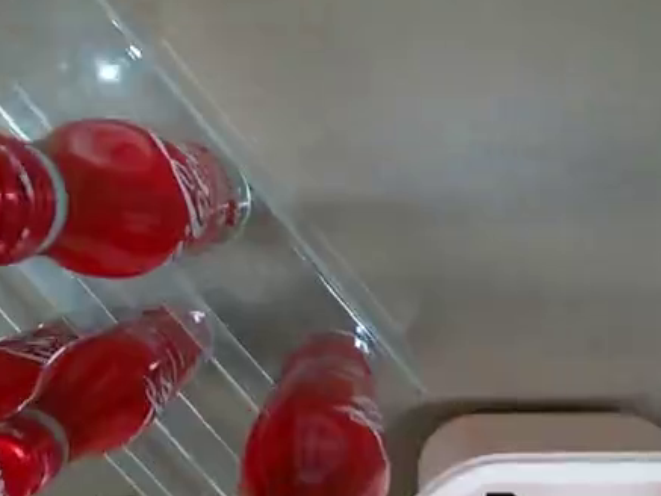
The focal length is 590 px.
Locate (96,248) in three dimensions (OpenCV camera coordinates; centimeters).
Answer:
(-6.5, 0.0, 16.5)

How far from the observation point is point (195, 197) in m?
0.202

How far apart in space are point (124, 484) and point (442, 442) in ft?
0.873

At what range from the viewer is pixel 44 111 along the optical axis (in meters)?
0.449

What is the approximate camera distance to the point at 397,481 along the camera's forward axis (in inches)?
18.11

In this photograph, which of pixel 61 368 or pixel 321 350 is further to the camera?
pixel 321 350

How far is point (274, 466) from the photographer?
0.549 feet

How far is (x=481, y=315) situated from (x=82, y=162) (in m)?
0.347

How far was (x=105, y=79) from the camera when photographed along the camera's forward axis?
0.443 m

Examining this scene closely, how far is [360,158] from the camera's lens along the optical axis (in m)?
0.437

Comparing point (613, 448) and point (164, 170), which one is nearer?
point (164, 170)

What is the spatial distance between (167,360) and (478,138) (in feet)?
0.891

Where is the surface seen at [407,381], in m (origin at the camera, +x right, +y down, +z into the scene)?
(0.061, 0.105, 0.451)

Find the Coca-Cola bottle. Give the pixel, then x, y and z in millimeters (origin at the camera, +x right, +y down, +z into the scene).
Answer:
(310, 489), at (-5, 65, 153)

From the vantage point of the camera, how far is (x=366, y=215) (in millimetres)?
441

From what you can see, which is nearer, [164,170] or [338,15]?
[164,170]

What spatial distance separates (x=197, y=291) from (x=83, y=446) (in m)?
0.241

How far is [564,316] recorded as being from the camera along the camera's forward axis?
1.436 feet
